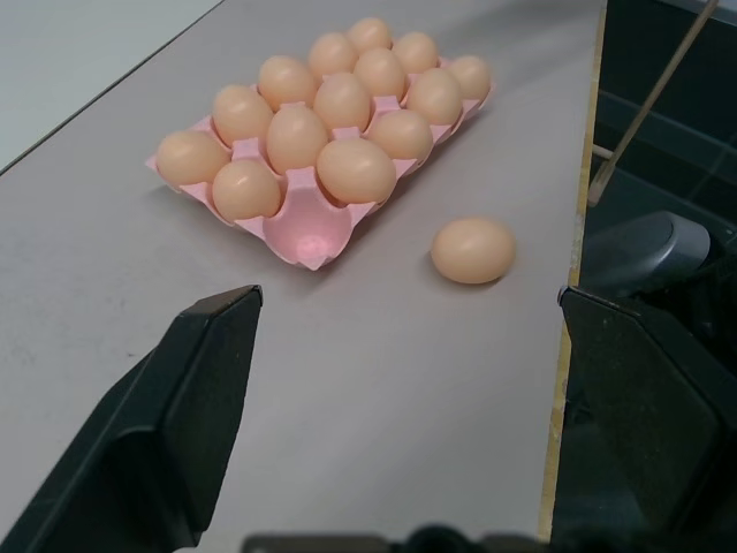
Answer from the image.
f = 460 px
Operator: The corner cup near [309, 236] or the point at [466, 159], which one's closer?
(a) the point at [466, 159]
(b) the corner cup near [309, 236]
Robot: b
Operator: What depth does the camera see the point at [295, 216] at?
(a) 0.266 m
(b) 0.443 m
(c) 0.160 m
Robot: a
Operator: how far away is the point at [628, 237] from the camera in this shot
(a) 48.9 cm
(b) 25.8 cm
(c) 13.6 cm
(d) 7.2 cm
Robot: a
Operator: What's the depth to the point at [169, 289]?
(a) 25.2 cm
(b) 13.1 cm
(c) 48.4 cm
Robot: a
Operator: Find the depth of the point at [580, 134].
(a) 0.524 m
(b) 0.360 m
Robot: b
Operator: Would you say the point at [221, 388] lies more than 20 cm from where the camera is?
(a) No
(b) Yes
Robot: a
